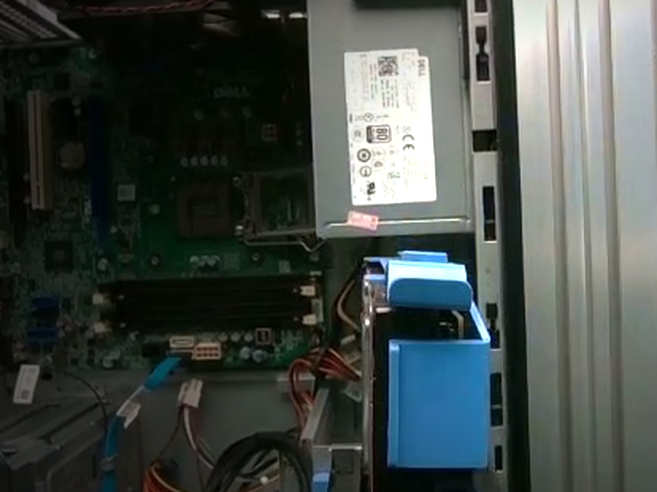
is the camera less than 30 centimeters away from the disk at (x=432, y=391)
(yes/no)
Yes
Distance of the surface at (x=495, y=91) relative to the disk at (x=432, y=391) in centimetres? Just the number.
21.6
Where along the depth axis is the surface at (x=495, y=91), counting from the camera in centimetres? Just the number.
30.0
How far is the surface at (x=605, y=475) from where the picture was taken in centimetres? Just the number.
46.6
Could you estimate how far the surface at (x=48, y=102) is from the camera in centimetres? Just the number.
46.8
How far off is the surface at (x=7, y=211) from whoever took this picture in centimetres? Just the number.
47.8
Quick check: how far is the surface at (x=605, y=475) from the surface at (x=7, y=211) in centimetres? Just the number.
49.2
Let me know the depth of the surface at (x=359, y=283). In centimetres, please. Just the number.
45.0
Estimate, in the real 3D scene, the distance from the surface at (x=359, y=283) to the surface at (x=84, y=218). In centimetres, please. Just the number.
20.8
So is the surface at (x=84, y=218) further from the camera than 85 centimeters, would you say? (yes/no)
No
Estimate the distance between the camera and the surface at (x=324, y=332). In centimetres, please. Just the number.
45.7
